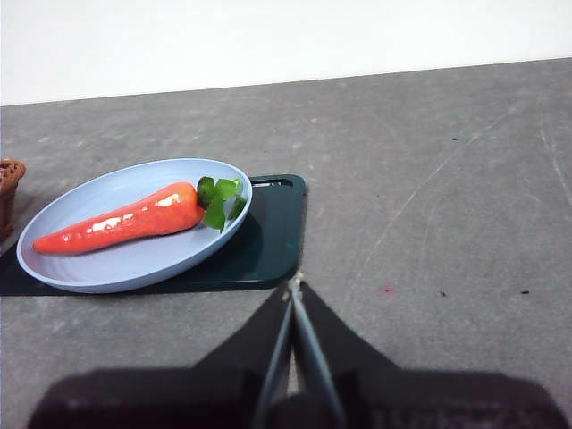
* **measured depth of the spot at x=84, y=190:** 40.0 cm.
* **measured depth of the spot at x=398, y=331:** 25.5 cm.
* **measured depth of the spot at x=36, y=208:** 44.3 cm.
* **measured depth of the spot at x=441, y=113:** 52.6 cm.
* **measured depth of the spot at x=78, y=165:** 52.5 cm.
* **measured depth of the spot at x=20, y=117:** 73.2 cm.
